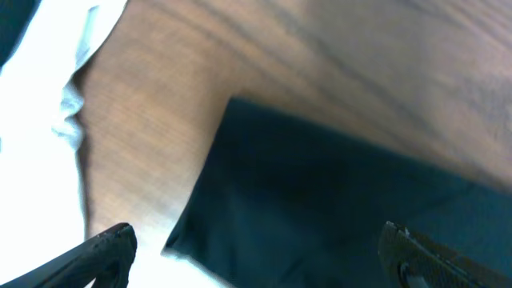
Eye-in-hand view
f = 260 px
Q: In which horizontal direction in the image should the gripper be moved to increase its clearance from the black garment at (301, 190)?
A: left
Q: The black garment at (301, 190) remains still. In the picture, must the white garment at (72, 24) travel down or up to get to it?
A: down
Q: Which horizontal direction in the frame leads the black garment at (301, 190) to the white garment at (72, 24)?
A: left
